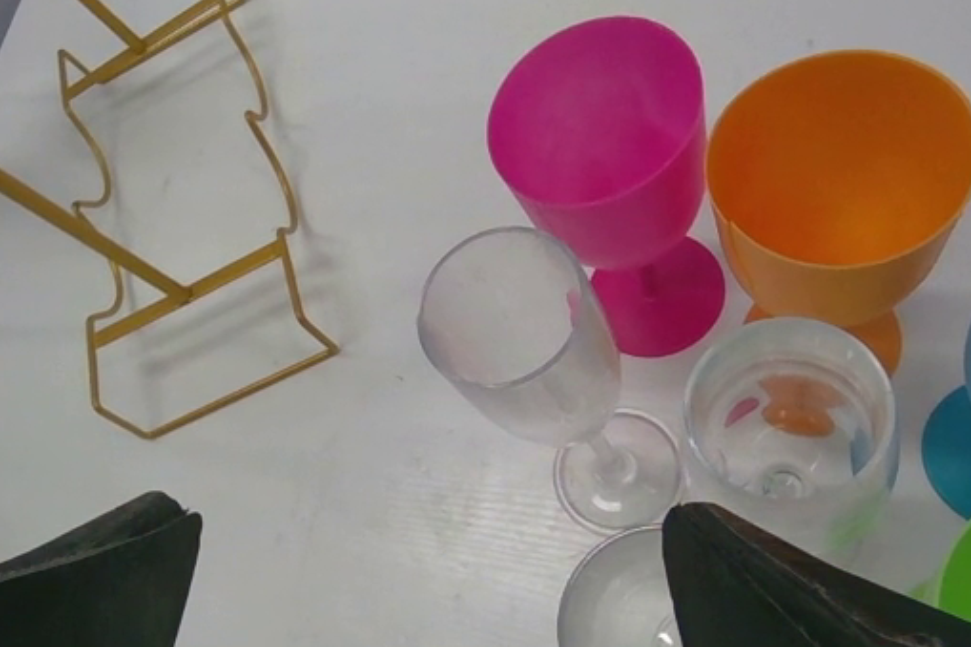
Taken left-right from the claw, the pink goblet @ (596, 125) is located 70 millimeters right.
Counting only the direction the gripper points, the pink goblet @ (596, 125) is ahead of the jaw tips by 247 millimeters.
